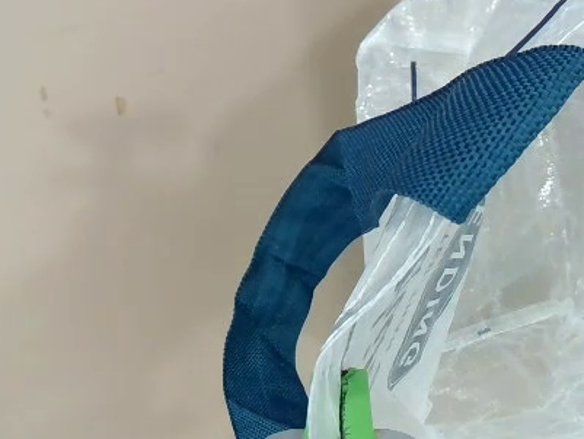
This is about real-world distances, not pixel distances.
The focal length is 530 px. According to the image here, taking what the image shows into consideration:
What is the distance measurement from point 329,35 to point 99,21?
0.163 meters

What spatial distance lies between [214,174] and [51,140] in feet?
0.393

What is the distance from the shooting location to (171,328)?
1.199 feet

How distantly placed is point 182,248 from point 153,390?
0.356 feet

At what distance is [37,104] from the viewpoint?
0.338m

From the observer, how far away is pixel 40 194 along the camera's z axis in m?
0.345

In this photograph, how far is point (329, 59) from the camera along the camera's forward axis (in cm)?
35.8

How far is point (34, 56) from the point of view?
334mm

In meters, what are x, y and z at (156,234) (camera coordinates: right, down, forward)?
(-0.094, 0.010, 0.358)

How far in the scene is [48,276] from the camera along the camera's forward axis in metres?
0.351

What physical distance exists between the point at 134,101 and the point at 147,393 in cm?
20.8

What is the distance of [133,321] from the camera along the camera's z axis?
1.186 ft

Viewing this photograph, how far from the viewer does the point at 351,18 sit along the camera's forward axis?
35.7 cm

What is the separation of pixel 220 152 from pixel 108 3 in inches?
5.34

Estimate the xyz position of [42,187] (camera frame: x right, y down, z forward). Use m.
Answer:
(-0.176, -0.024, 0.345)

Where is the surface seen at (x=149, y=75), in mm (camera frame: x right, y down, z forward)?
(-99, -99, 346)

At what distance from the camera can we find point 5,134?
1.108 feet

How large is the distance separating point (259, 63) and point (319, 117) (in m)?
0.056
